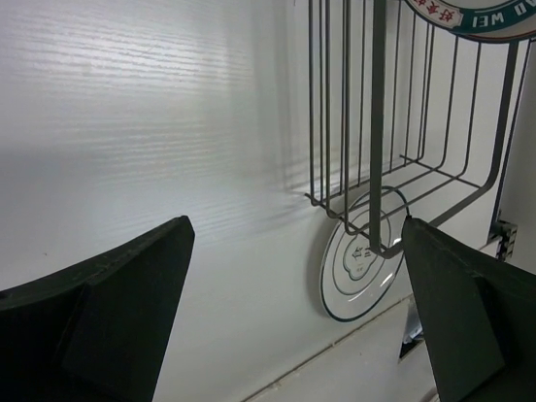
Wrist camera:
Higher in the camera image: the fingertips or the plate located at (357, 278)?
the fingertips

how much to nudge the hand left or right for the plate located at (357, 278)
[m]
right: 0.067 meters

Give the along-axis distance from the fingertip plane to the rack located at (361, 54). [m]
0.270 meters

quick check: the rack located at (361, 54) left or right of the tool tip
right

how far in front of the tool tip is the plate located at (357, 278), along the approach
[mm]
137 millimeters

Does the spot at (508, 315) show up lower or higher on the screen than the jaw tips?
lower

